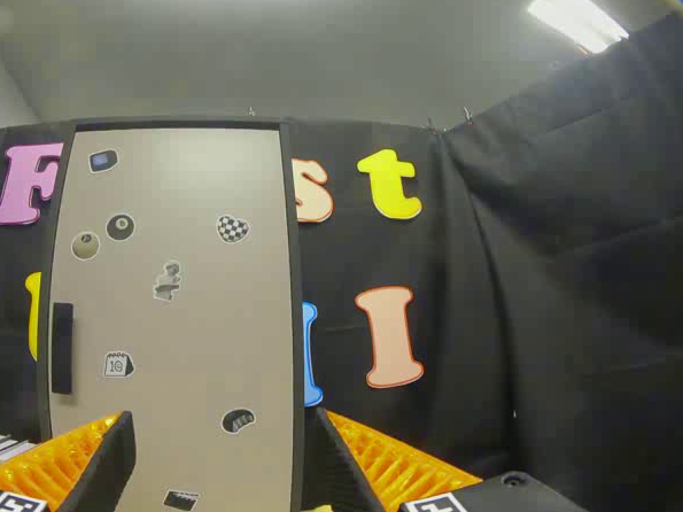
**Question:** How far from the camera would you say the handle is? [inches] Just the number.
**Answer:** 15.2

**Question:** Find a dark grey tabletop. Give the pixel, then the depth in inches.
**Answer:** Not in this picture.

